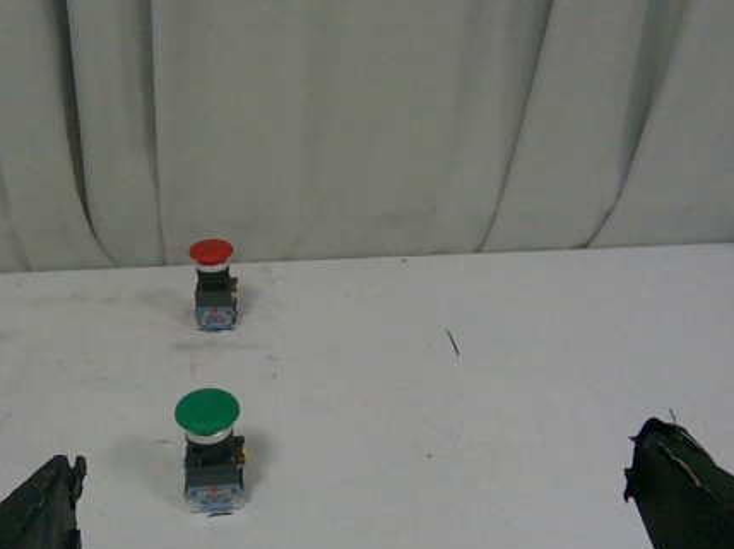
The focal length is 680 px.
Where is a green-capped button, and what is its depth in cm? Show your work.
Location: (206, 413)
Edge pixels: (175, 412), (238, 412)
Size in the image = 238 - 175 = 63 px
Actual size ~ 3.7 cm
Distance = focal length * actual size / size in the image = 680 * 3.7 / 63 = 39.9 cm
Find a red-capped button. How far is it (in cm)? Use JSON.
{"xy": [209, 253], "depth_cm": 58.3}
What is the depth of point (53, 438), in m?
0.50
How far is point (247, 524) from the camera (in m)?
0.42
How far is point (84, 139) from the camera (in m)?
0.62
